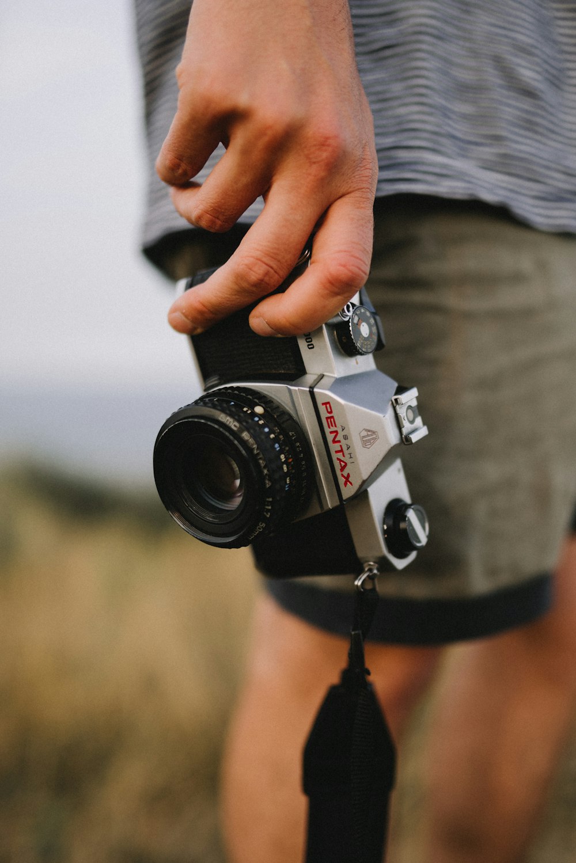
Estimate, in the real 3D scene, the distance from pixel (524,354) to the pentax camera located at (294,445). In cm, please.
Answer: about 13.1 centimetres
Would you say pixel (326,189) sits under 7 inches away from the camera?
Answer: no
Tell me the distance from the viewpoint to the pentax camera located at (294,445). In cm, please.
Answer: about 34.5 centimetres
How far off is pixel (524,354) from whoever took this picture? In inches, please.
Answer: about 15.9 inches
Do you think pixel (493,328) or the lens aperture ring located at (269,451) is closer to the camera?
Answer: the lens aperture ring located at (269,451)
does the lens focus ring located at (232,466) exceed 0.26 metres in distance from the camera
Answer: yes
